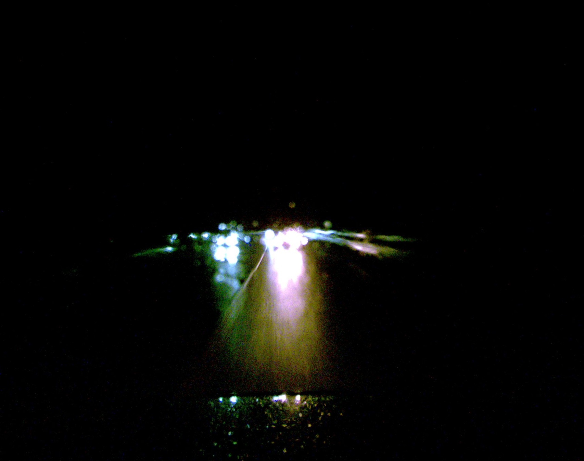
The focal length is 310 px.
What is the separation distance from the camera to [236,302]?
24.4 ft

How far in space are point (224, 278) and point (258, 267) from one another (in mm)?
2784

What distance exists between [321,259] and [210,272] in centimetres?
625

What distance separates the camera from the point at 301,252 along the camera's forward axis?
71.7ft

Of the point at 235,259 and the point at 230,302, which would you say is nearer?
the point at 230,302

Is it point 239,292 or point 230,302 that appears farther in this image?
point 239,292

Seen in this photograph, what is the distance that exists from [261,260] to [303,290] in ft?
28.7

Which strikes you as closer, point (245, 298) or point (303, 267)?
point (245, 298)

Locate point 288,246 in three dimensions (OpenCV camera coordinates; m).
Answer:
(-0.28, 1.40, 27.49)

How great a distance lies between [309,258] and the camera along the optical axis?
17.7m

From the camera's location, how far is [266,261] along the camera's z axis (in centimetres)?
1671

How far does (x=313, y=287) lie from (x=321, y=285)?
36cm

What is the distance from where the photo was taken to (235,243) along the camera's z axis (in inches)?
1472

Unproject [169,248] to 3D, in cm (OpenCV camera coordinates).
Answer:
(-1189, 172, 2951)

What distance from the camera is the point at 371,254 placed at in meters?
13.3

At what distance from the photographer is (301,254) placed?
20.4m

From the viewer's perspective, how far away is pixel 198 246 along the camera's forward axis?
1529 inches

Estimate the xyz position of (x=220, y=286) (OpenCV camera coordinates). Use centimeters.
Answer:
(-228, 178, 984)

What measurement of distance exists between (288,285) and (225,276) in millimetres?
3363

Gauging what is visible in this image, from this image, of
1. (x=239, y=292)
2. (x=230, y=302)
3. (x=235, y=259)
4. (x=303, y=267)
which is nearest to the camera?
(x=230, y=302)

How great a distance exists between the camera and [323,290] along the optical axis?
861 cm

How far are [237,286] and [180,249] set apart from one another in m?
25.3

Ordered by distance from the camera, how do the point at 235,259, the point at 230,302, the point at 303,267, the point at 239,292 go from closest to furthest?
1. the point at 230,302
2. the point at 239,292
3. the point at 303,267
4. the point at 235,259
